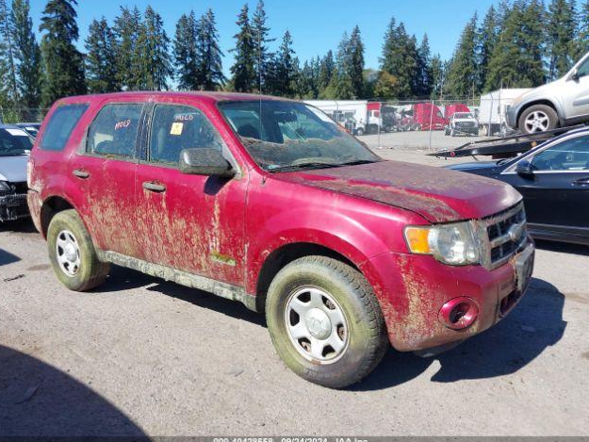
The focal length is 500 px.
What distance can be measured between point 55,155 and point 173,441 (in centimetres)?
337

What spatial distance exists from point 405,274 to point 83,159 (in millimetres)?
3285

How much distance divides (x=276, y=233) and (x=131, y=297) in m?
2.32

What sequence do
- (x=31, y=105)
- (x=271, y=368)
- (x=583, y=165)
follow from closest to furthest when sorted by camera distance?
(x=271, y=368), (x=583, y=165), (x=31, y=105)

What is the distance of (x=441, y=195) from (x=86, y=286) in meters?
3.58

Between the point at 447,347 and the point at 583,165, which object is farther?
the point at 583,165

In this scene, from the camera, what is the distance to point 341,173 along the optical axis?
3.55 metres

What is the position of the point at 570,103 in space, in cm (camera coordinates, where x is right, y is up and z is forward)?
(572, 244, 1035)

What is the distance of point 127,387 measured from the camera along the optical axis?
3.26 m

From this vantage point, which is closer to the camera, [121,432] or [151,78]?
[121,432]

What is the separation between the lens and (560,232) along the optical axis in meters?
6.13

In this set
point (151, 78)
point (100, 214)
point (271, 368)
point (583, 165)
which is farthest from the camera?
point (151, 78)

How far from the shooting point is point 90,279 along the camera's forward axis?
4.86 metres

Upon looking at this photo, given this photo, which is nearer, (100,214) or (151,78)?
(100,214)

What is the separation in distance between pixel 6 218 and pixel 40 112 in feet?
117

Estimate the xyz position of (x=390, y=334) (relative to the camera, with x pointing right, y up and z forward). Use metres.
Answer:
(0.57, -0.67, 2.94)

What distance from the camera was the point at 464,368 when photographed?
3517 mm

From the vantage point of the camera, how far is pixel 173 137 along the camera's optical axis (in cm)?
405

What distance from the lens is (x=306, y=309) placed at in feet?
10.7

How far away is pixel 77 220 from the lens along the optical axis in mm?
4795

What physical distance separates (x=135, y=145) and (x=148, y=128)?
20cm

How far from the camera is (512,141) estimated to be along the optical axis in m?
9.17

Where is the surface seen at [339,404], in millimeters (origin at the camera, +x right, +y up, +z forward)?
(279, -1132, 3071)
